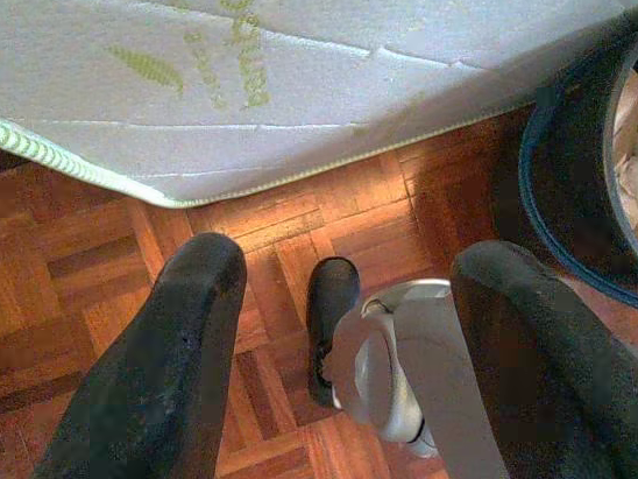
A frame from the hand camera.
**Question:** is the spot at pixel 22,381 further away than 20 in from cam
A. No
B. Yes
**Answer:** B.

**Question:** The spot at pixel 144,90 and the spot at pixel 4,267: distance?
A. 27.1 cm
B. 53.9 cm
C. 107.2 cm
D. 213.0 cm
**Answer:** B.

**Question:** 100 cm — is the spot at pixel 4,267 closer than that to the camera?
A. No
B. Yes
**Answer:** B.

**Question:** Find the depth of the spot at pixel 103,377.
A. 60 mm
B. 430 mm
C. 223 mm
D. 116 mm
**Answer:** A.

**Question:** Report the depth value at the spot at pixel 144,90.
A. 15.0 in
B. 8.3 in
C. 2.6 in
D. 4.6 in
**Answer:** B.

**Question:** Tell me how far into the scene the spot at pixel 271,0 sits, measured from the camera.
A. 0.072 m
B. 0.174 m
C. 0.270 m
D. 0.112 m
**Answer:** B.

